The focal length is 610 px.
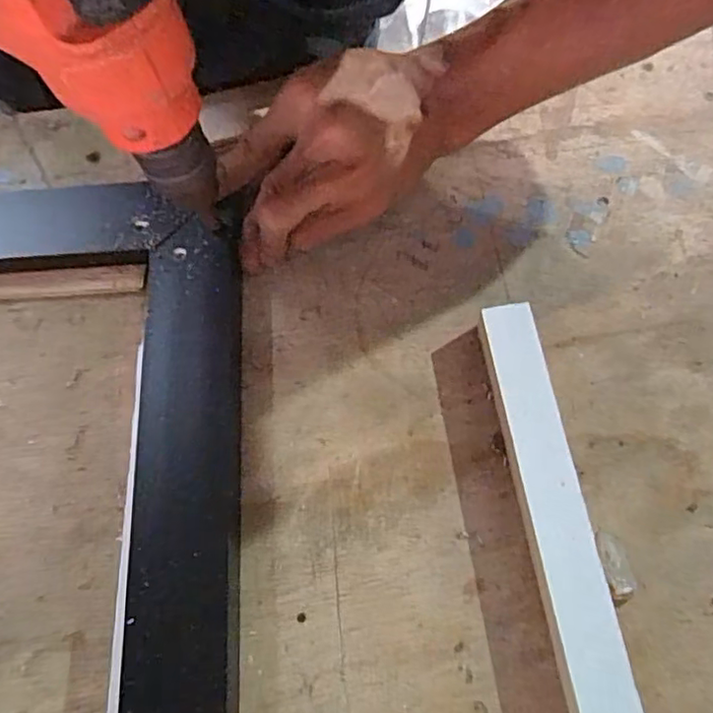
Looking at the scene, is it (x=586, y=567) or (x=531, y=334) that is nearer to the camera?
(x=586, y=567)

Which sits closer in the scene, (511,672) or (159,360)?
(511,672)

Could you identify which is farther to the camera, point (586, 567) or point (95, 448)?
point (95, 448)

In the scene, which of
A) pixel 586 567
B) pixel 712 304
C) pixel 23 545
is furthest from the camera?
pixel 712 304

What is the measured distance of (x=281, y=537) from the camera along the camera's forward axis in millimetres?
289

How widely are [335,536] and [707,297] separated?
234 millimetres

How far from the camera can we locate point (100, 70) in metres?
0.219

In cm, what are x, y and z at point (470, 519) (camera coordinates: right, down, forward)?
(5.5, 7.8, 28.8)

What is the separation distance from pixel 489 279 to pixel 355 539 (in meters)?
0.158

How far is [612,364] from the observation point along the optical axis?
0.314 meters

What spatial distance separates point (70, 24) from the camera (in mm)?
204

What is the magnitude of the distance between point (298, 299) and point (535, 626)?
0.203 metres

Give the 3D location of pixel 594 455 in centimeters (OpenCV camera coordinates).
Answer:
(11.7, 4.9, 29.6)

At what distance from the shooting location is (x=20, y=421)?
0.321 meters

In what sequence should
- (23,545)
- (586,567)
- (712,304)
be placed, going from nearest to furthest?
(586,567) < (23,545) < (712,304)

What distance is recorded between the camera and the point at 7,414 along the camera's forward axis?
0.322m

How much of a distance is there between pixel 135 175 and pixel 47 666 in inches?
10.65

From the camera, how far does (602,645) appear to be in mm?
242

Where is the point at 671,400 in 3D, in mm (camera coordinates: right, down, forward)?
(159, 23, 304)

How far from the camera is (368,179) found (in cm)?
30.6

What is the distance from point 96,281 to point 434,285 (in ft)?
0.615

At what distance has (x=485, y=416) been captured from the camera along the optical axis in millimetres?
309

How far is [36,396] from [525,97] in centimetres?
30.0
